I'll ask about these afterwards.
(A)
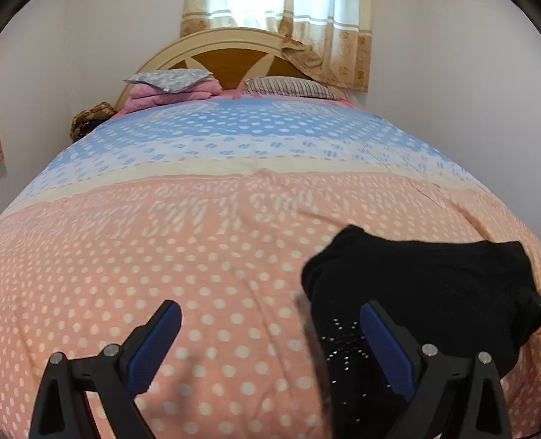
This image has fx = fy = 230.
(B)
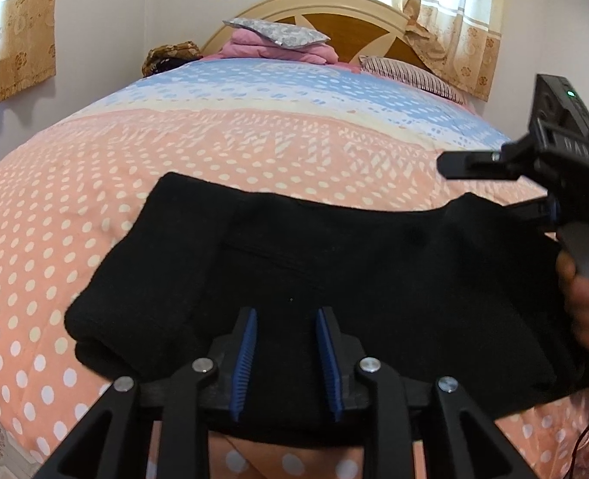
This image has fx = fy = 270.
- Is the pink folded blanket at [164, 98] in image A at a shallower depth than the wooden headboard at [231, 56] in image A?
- yes
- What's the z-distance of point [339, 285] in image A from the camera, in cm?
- The range from the camera to point [339, 285] in image A is 14.8 cm.
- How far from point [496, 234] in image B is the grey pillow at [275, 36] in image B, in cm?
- The distance from the grey pillow at [275, 36] in image B to point [496, 234] in image B is 124.7 cm.
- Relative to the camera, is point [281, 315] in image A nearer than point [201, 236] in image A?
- yes
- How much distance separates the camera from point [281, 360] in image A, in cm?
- The distance between the lens and point [281, 360] in image A is 13.7 cm.
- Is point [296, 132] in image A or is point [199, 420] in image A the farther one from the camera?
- Of point [296, 132] in image A and point [199, 420] in image A, the camera is farther from point [296, 132] in image A.
